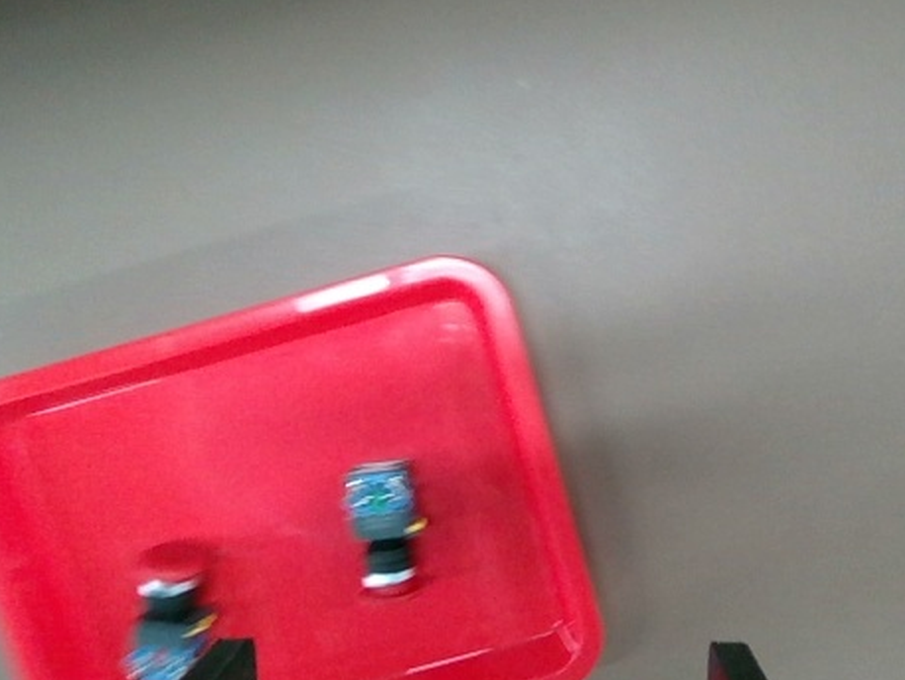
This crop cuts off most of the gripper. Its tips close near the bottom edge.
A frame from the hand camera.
Which way to the red tray near <218, 429> from the tool tip, left or right? Format: JSON
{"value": "left"}
